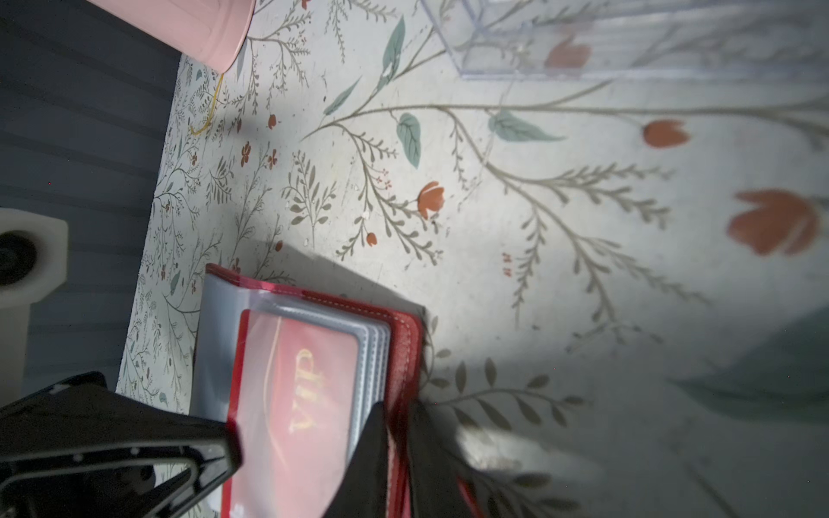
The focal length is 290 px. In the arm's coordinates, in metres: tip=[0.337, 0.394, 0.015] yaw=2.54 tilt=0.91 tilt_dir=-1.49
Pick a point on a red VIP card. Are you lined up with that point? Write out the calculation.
Red VIP card: at (295, 367)
Where the gripper would land if lowered straight down: (403, 419)
Error right in the image ≈ -0.033 m
Error up in the image ≈ 0.013 m
Image right, in the arm's axes = (cos(yaw), sin(yaw)) = (cos(2.54), sin(2.54)) = (-0.824, 0.566)
Image up, in the arm's axes = (-sin(yaw), cos(yaw)) = (-0.566, -0.824)
Move = error right × image right + error up × image up = -0.033 × (-0.824, 0.566) + 0.013 × (-0.566, -0.824) = (0.020, -0.029) m
New position = tip + move = (0.337, 0.394) + (0.020, -0.029) = (0.357, 0.365) m
Length of the move = √(0.020² + (-0.029)²) = 0.035 m
Lined up (within 0.02 m)? 0.035 ≥ 0.02, so no
